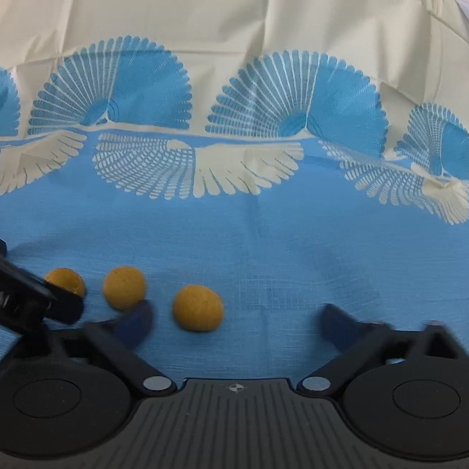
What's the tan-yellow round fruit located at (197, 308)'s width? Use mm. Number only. 27
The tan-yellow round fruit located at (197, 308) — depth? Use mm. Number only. 133
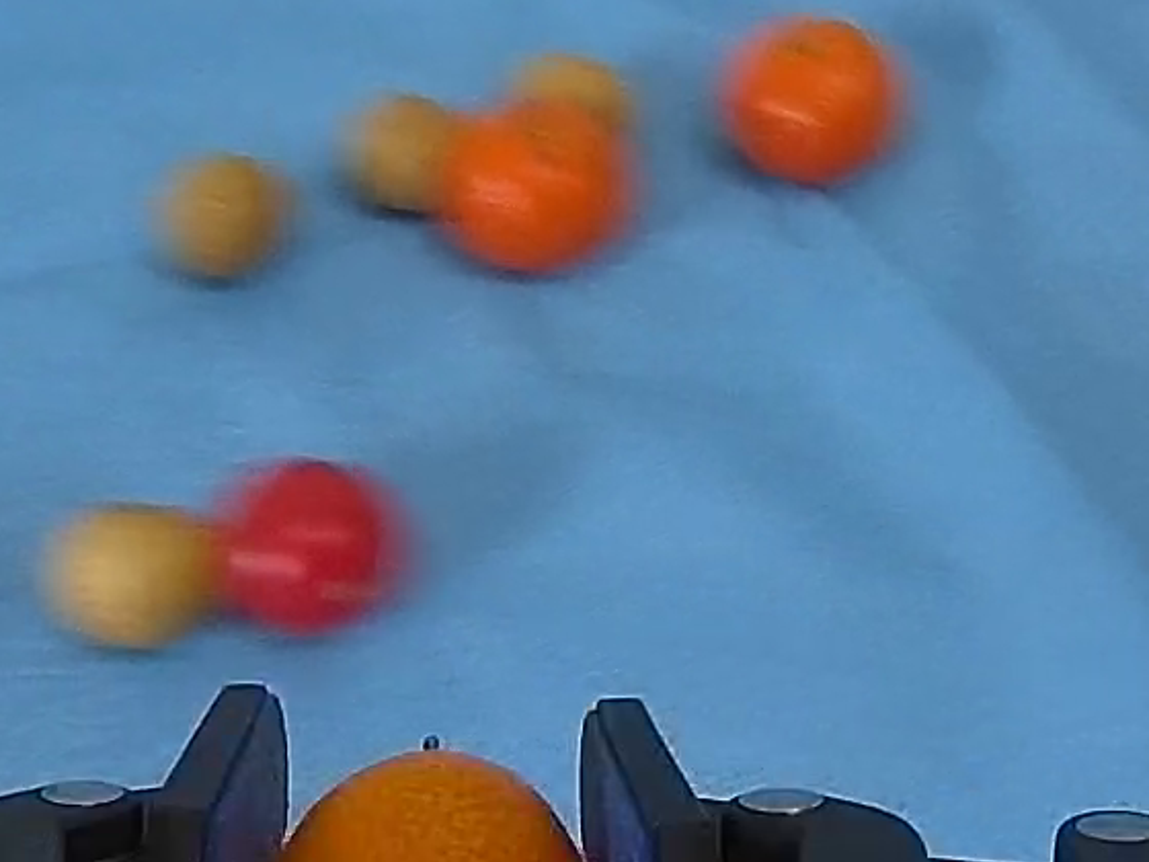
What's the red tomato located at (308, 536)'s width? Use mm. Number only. 28
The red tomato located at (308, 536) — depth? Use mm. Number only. 243
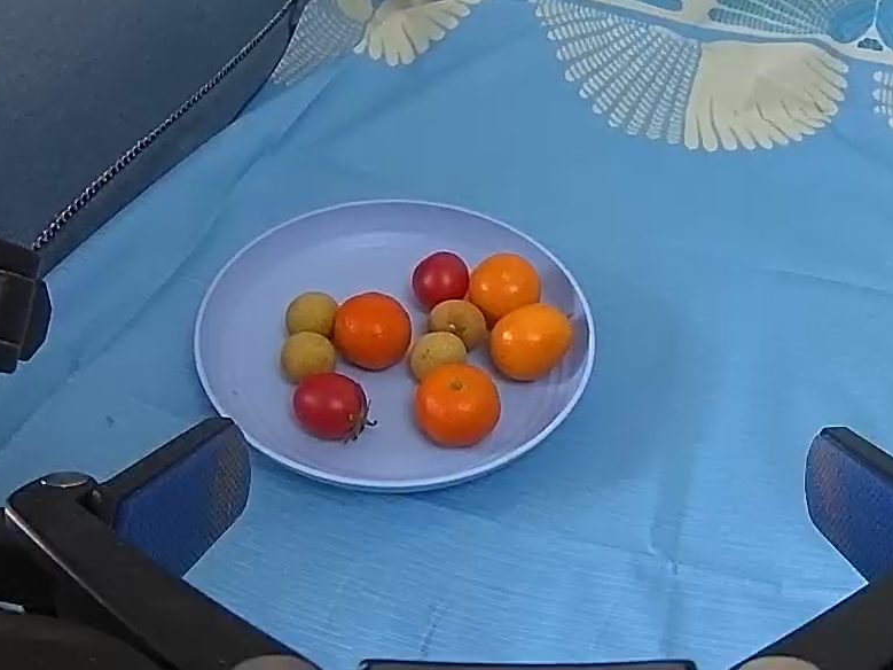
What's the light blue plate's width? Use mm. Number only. 190
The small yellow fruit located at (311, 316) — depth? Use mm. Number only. 408
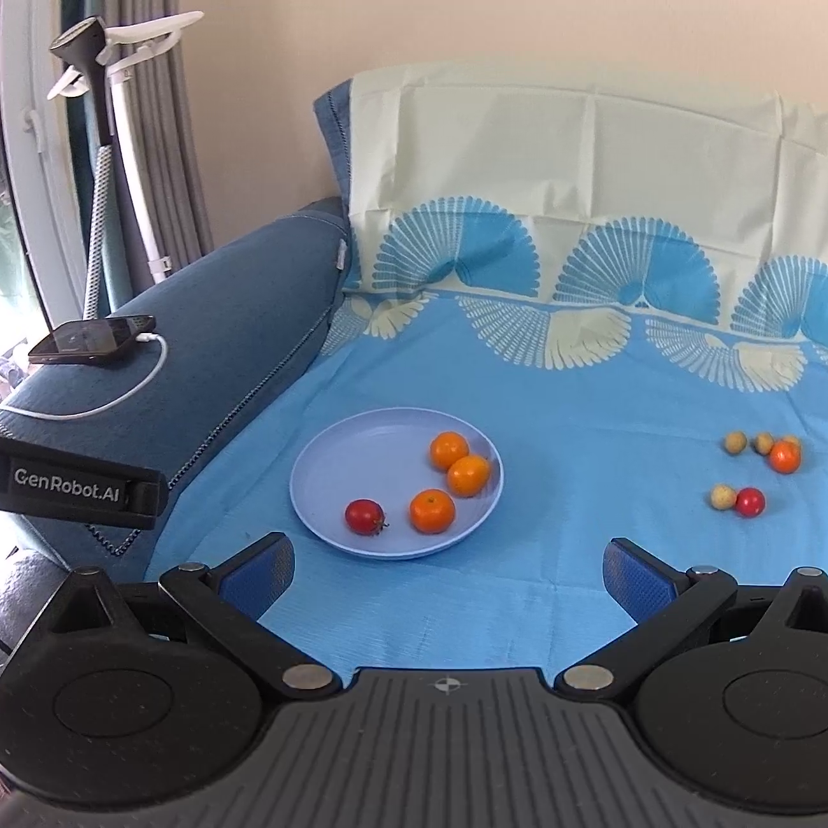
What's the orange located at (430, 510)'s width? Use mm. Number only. 38
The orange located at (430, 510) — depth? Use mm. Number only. 383
